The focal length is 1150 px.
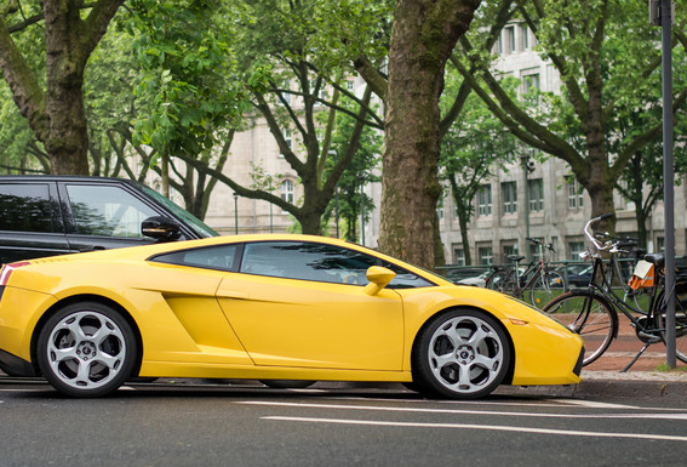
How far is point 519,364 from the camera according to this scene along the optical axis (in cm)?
825

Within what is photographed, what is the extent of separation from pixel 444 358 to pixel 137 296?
2.24 m

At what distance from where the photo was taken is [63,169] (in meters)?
16.8

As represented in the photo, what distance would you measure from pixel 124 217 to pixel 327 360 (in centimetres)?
255

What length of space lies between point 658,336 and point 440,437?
15.1 feet

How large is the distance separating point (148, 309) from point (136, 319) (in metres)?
0.11

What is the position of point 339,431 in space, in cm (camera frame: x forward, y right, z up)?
(649, -2, -111)

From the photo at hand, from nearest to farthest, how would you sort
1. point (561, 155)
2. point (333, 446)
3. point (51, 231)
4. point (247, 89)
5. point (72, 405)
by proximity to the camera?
1. point (333, 446)
2. point (72, 405)
3. point (51, 231)
4. point (247, 89)
5. point (561, 155)

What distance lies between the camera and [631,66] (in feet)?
94.4

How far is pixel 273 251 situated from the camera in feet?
28.0

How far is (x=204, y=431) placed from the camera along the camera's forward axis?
6.46 metres

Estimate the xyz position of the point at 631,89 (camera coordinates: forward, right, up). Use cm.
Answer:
(2752, 693, 346)

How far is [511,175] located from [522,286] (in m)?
46.6

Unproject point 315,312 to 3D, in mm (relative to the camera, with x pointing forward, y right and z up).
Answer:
(8263, -200, -566)

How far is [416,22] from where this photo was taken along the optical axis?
42.3ft

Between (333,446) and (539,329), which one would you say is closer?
(333,446)

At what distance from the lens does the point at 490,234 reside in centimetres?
7020

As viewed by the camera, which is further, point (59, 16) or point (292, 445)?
point (59, 16)

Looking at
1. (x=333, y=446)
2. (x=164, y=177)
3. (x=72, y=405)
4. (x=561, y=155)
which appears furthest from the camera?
(x=561, y=155)

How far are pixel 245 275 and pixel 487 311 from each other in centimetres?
178

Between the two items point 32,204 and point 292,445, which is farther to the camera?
point 32,204

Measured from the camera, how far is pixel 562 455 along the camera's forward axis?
5.60 m

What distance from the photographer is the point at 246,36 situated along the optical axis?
104 feet
